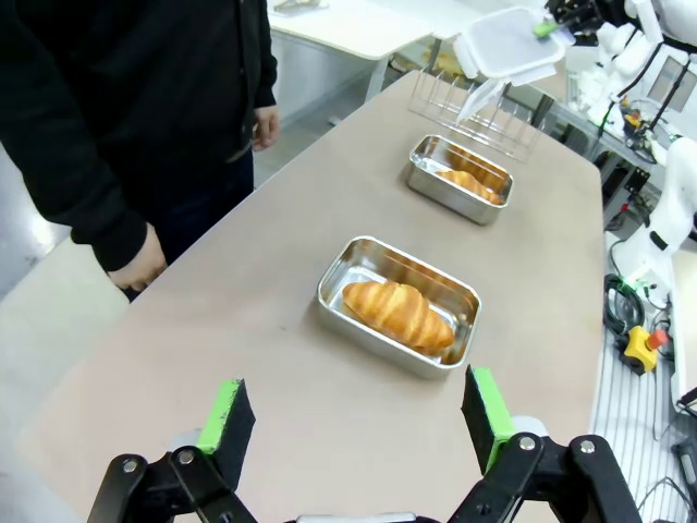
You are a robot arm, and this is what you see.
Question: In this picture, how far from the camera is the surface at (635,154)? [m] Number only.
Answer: 1.504

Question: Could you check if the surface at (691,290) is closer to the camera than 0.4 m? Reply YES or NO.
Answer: NO

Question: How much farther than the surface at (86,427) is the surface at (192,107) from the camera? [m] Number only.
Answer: 0.121

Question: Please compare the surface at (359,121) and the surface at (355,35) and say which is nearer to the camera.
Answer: surface at (359,121)

